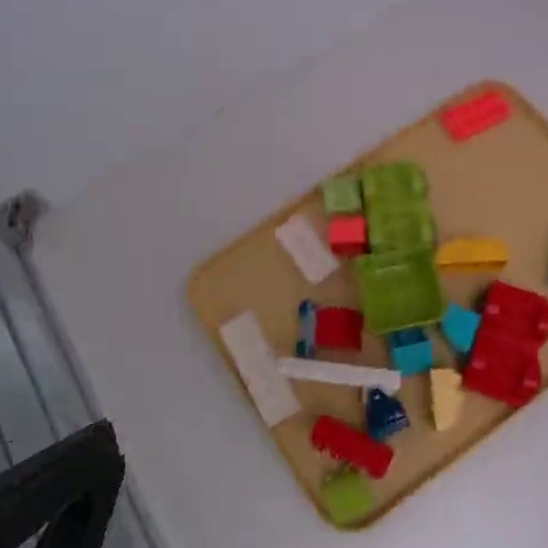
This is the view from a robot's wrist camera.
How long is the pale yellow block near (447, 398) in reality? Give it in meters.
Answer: Approximately 0.045 meters
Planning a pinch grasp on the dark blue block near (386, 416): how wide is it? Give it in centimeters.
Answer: Approximately 3.2 centimeters
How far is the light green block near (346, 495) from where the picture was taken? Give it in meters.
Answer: Approximately 0.350 meters
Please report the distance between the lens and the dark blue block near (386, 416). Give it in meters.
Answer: Approximately 0.358 meters
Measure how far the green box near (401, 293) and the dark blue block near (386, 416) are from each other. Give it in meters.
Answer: Approximately 0.100 meters
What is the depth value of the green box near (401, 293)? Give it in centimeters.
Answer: Approximately 38.3 centimeters
